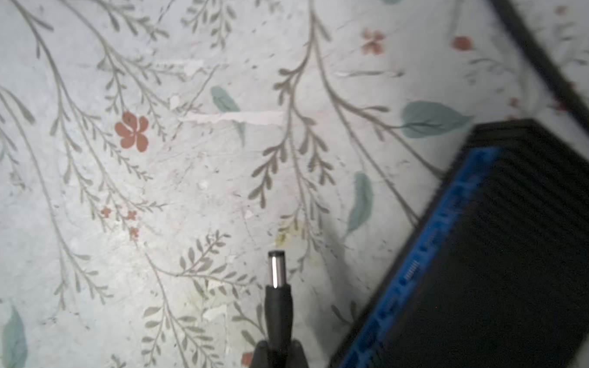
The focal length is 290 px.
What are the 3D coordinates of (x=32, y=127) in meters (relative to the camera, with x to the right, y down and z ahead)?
(-0.102, -0.021, 0.109)

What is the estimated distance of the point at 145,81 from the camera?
0.11 metres

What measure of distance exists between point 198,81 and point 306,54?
0.145 feet

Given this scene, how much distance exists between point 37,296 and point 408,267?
5.90 inches

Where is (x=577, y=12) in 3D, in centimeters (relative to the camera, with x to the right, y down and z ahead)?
(11.8, -6.7, 13.1)

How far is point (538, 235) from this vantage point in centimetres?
10.7

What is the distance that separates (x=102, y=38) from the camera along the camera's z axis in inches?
4.33

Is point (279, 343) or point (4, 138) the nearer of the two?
point (279, 343)

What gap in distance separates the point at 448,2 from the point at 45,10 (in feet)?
0.52

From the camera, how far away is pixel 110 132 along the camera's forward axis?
0.369 ft

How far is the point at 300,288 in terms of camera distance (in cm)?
12.5

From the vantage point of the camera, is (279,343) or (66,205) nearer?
(279,343)

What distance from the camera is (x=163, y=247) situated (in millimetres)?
118

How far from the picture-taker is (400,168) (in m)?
0.13

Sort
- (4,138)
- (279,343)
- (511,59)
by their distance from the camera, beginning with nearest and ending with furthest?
(279,343)
(4,138)
(511,59)

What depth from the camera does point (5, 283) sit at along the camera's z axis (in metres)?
0.11

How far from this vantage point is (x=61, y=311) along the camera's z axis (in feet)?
0.38

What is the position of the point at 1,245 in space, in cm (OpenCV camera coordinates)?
(-11.7, 2.3, 11.1)

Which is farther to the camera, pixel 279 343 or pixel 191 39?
pixel 191 39

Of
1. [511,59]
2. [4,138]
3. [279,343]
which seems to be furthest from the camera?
[511,59]

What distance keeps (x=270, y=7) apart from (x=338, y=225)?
0.09m

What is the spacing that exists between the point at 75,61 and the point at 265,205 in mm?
90

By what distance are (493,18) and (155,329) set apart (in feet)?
0.61
